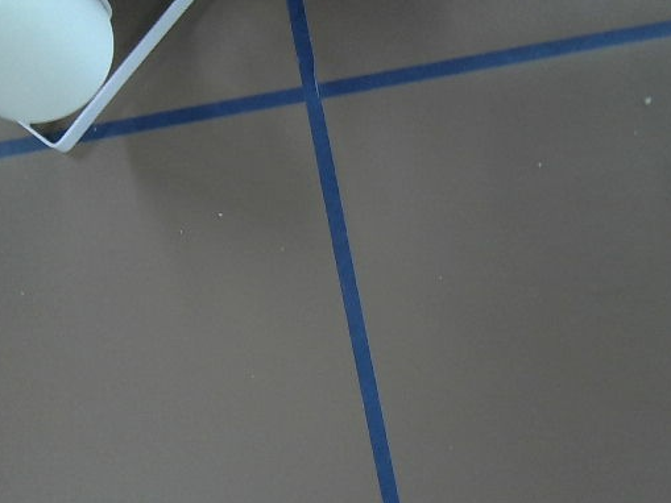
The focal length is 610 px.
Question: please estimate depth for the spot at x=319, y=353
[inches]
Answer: ~14.2 in.

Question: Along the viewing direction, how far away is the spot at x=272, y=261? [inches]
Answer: ~14.4 in.

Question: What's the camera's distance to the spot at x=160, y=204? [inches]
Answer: ~14.4 in.

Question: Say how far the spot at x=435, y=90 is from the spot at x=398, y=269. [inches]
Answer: ~4.3 in.

